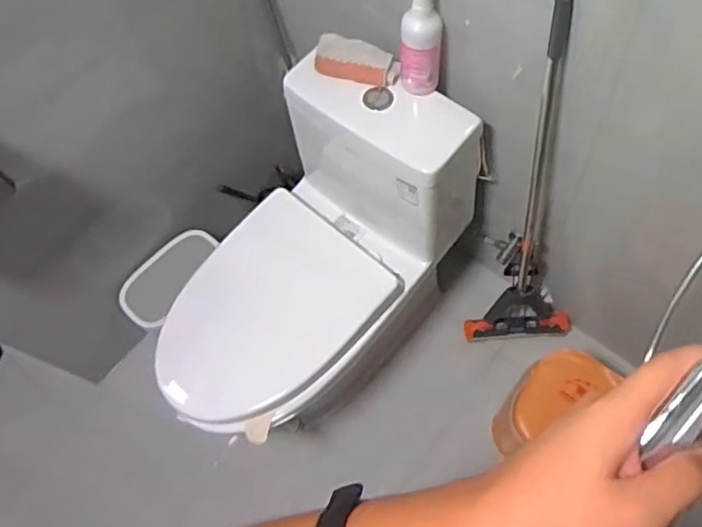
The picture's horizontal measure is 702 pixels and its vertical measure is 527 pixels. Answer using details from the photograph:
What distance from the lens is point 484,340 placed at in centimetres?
161.1

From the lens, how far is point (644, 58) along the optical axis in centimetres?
77.1

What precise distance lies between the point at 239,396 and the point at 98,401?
0.441 meters

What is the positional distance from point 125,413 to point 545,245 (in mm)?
1190

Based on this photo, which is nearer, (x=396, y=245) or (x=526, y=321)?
(x=396, y=245)

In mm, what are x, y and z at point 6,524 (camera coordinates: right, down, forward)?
(-864, 668, 1725)

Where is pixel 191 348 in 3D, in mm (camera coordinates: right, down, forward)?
(-341, 186, 1412)

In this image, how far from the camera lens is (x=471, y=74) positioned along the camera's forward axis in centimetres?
112.7

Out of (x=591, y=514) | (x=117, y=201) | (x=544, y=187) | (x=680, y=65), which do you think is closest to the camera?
(x=591, y=514)

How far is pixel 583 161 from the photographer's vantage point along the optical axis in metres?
1.034

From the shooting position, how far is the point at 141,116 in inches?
56.90

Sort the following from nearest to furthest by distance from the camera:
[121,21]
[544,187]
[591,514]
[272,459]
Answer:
[591,514], [544,187], [121,21], [272,459]

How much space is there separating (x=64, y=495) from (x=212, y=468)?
0.398m

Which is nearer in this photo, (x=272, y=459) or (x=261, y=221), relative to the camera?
(x=261, y=221)

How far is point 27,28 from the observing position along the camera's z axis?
1138 mm

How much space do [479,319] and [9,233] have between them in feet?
3.536

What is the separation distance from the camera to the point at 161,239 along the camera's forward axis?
5.232 ft

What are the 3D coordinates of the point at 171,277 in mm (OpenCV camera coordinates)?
(-423, 31, 1558)

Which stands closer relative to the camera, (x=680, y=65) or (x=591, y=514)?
(x=591, y=514)

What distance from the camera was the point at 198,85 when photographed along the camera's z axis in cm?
151.4

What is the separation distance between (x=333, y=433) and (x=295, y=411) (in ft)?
1.492

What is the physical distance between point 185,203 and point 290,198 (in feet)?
1.323

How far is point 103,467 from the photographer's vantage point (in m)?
1.750
